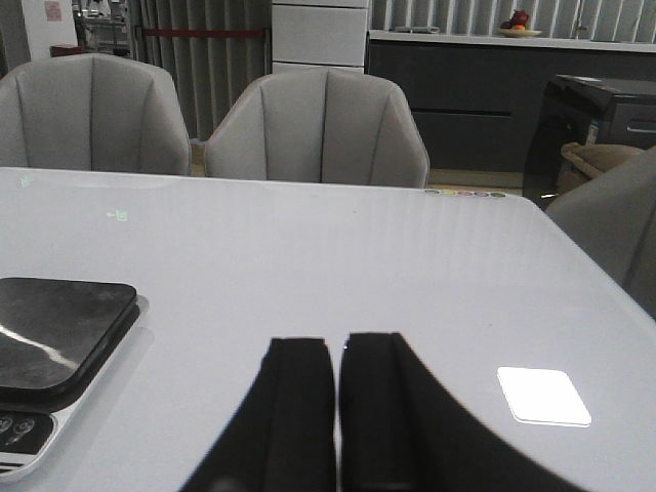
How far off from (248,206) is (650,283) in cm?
59.3

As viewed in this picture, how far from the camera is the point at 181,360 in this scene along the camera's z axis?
418mm

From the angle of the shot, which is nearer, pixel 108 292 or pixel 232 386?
pixel 232 386

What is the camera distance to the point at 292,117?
44.78 inches

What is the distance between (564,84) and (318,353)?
2.104m

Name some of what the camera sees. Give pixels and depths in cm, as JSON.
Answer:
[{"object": "scale", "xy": [56, 343], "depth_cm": 37.3}]

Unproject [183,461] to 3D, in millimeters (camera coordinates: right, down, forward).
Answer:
(-90, 145, 325)

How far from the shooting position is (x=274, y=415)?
0.086 m

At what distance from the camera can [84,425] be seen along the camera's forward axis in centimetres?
34.7

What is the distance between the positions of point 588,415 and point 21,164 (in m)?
1.160

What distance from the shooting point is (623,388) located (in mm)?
410

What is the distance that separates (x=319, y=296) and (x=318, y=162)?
0.676m

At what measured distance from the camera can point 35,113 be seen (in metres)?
1.111

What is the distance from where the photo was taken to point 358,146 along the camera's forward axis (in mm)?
1117

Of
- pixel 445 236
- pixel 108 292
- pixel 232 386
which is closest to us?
pixel 232 386

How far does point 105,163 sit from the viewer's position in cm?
116.0

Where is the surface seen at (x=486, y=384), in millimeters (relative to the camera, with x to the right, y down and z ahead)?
(130, 121, 408)

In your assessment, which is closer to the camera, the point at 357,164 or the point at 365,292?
the point at 365,292
